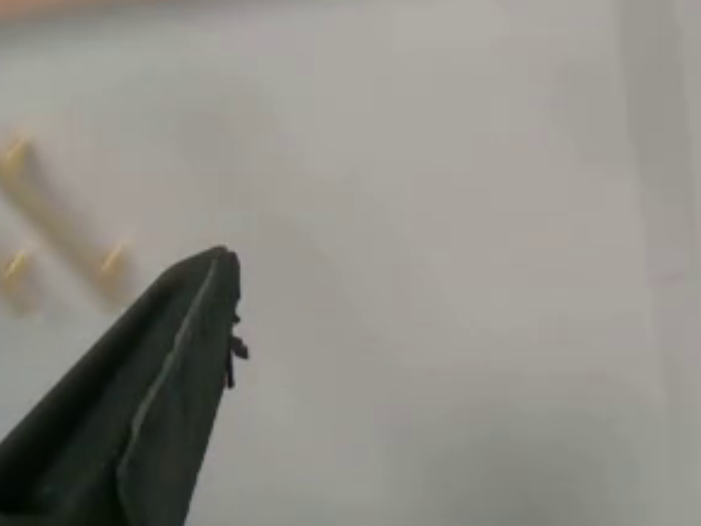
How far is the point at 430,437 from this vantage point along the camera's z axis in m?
0.65

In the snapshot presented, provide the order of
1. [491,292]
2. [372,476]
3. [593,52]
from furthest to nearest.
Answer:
[372,476] > [491,292] > [593,52]

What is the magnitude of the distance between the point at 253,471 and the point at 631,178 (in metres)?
0.50

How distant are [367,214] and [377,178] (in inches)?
1.20

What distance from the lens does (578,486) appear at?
2.124 ft

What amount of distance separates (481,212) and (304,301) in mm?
158

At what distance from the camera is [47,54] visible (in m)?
0.46

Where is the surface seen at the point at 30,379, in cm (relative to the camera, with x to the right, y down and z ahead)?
(-27.0, 10.2, 73.8)

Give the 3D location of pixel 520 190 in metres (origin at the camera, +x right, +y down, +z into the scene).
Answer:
(0.094, -0.040, 0.430)

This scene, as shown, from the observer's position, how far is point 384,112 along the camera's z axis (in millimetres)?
420

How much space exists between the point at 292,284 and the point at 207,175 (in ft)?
0.32

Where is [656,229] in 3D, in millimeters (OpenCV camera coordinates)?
(170, -19, 423)

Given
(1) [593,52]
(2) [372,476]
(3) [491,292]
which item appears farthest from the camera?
(2) [372,476]

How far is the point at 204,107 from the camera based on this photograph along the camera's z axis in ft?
1.49

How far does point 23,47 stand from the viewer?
1.499 feet

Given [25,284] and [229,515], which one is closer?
[25,284]

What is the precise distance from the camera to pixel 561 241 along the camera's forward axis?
44.9 centimetres

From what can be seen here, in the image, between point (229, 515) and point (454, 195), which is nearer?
point (454, 195)

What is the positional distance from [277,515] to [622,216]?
554 millimetres

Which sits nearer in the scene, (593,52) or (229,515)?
(593,52)

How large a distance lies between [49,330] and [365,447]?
0.872 feet

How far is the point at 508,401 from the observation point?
0.58 meters

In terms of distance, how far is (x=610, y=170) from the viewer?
0.40 meters
